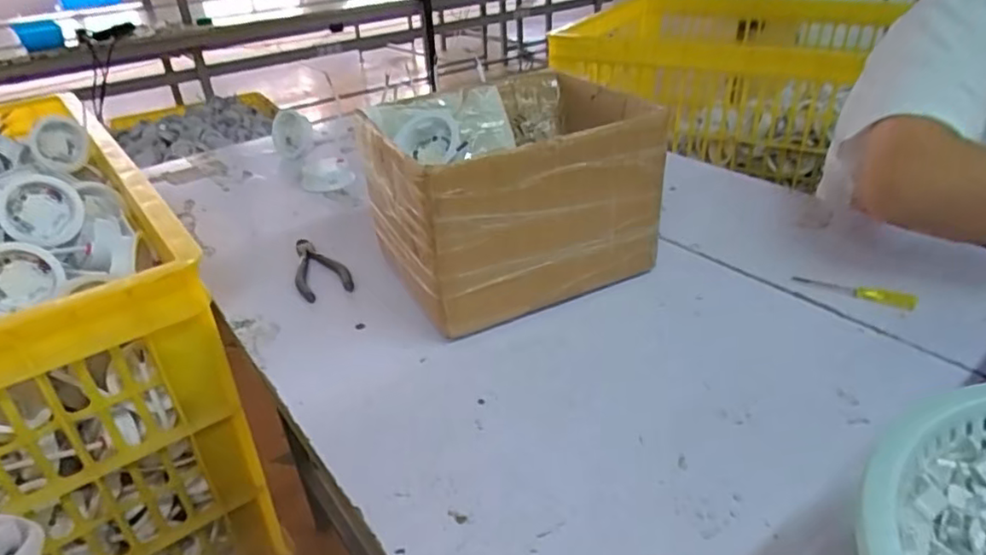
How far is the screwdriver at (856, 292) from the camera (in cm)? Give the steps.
Edge pixels: (793, 276), (917, 304)
True size across the line of sight ≈ 11.1 cm
Size in pixels = sqrt((917 - 793)^2 + (304 - 276)^2) = 127 px
Focal length ≈ 610 px
Depth = focal length * true size / size in pixels = 610 * 11.1 / 127 = 53.3 cm
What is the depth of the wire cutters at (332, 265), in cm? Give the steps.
Edge pixels: (309, 241), (309, 303)
True size across the line of sight ≈ 6.5 cm
Size in pixels = 303 - 241 = 62 px
Depth = focal length * true size / size in pixels = 610 * 6.5 / 62 = 64.0 cm
